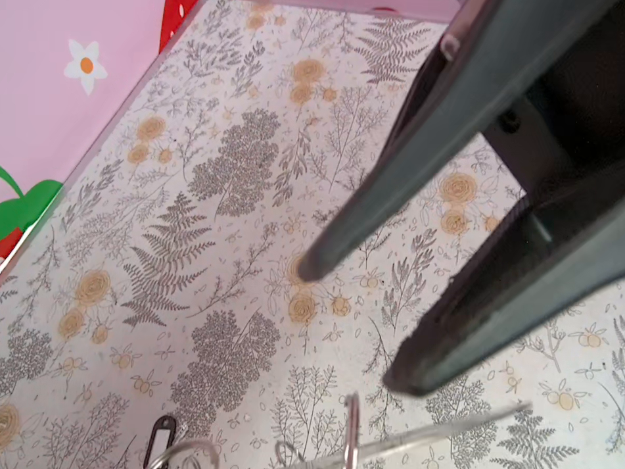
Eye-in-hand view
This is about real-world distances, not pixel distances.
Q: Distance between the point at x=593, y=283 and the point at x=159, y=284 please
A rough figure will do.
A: 47 cm
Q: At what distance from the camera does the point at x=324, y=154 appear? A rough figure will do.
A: 53 cm
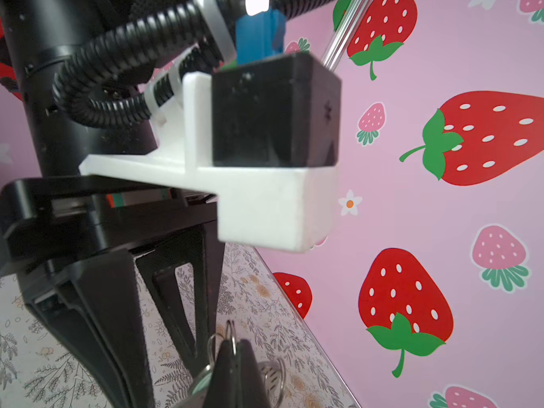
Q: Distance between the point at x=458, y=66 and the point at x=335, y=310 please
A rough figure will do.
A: 54 cm
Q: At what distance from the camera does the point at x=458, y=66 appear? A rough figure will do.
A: 59 cm
